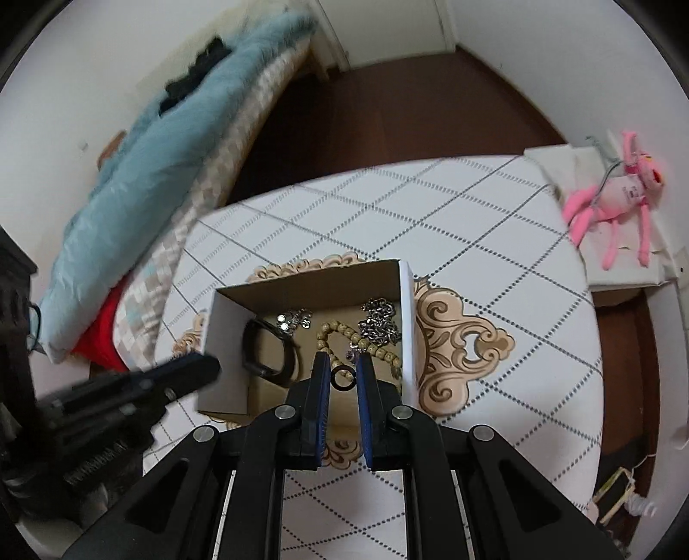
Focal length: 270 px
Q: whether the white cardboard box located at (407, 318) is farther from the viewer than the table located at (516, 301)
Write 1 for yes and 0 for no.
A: 0
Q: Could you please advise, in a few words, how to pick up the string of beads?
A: Gently, without pulling the string
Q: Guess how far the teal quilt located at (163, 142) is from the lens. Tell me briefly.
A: Looks like 40.2 cm.
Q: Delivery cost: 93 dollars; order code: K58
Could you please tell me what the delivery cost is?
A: The delivery cost is 93 dollars.
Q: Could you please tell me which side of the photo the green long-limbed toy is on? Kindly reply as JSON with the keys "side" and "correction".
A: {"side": "right", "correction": "The long-limbed toy is pink, not green."}
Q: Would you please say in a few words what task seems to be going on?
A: Moving a small ring with a gripper
